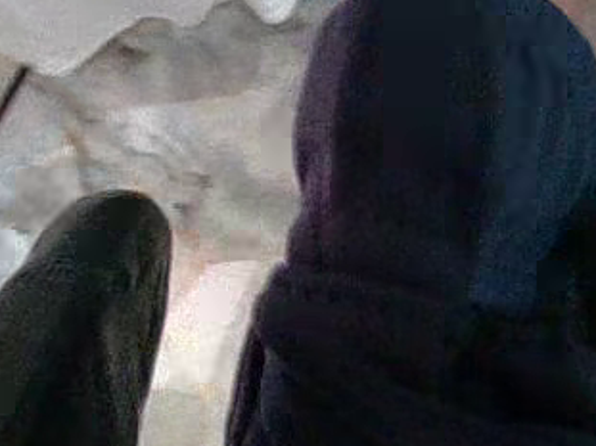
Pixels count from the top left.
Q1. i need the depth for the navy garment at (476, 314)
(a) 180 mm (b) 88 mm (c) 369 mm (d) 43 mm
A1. b

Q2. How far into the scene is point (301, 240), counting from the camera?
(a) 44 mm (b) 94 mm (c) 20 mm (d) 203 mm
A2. b

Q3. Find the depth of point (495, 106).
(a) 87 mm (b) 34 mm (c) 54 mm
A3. a

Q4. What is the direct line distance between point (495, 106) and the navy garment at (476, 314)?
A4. 24 mm

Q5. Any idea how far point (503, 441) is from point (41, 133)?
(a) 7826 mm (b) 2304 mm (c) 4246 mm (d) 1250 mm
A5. d

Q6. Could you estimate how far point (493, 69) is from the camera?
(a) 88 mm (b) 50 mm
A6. a

